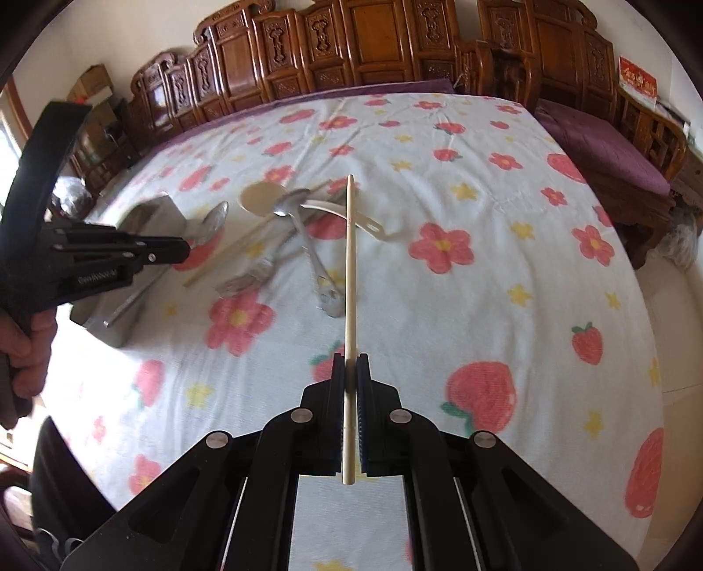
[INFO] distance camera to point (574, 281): 171 mm.
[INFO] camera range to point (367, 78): 895 mm.
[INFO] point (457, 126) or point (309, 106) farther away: Point (309, 106).
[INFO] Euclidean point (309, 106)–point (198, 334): 554 mm.
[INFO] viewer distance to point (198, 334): 213 mm.
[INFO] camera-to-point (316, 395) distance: 93 mm.
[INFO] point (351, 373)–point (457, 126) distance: 411 mm.
